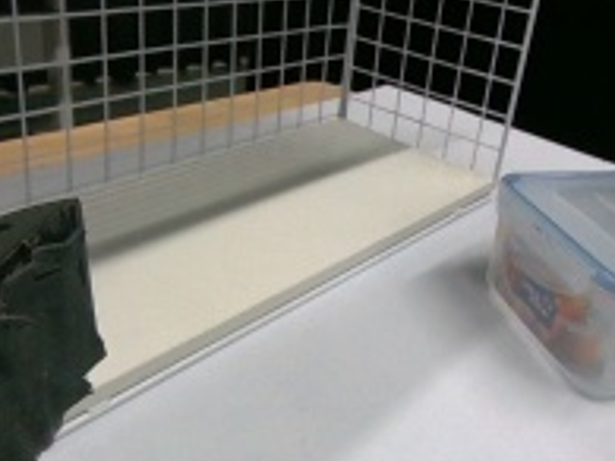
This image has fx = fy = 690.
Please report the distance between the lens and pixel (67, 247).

7.6 cm

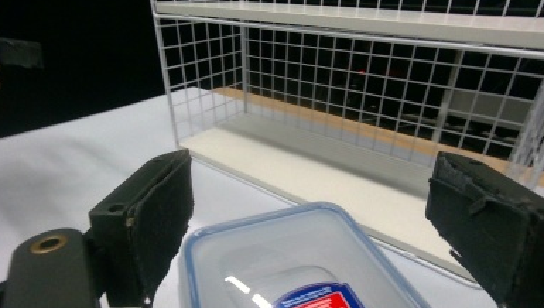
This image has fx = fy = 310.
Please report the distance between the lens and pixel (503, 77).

38.1 cm

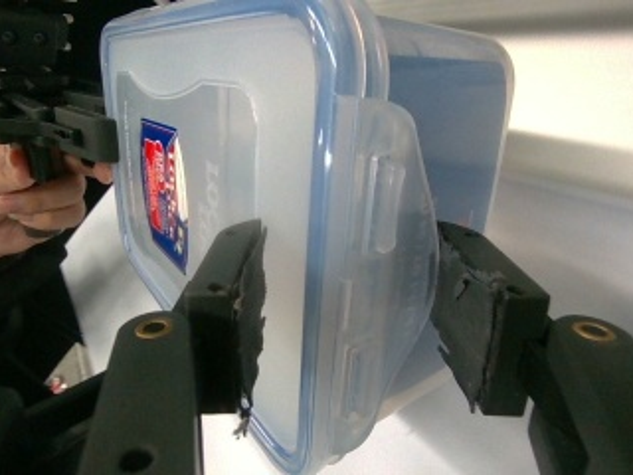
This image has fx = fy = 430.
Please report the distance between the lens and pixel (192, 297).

6.5 cm

